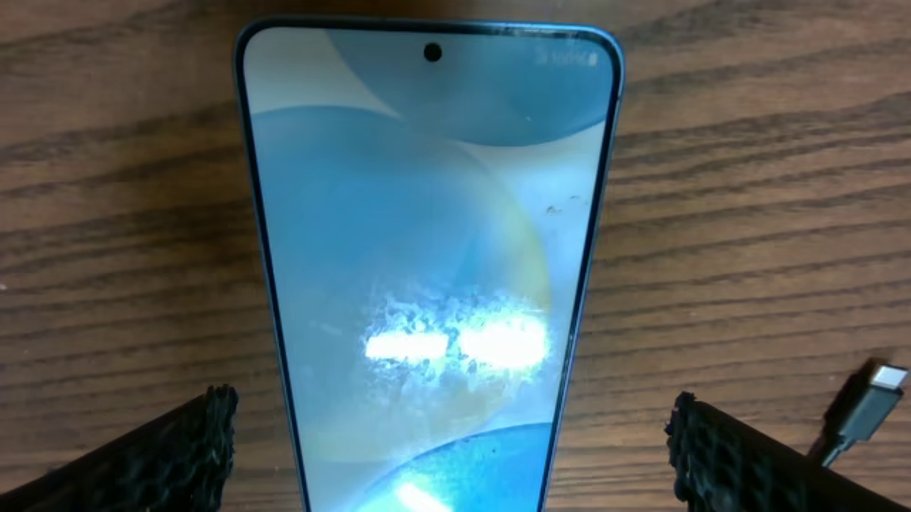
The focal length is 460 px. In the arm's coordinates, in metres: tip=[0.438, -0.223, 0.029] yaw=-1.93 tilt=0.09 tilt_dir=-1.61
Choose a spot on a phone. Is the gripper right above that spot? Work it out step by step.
Phone: at (429, 127)
Where the gripper would land: (446, 357)
Offset right in the image ≈ -0.003 m
Offset up in the image ≈ 0.056 m
Image right, in the arm's axes = (cos(yaw), sin(yaw)) = (cos(-1.93), sin(-1.93)) = (-0.352, -0.936)
Image up, in the arm's axes = (-sin(yaw), cos(yaw)) = (0.936, -0.352)
Move = offset right * image right + offset up * image up = -0.003 * (-0.352, -0.936) + 0.056 * (0.936, -0.352) = (0.053, -0.017) m
Target = tip + move = (0.438, -0.223) + (0.053, -0.017) = (0.491, -0.240) m
Distance to move = sqrt(0.053^2 + (-0.017)^2) = 0.056 m
Lined up (within 0.02 m)? 0.056 >= 0.02, so no
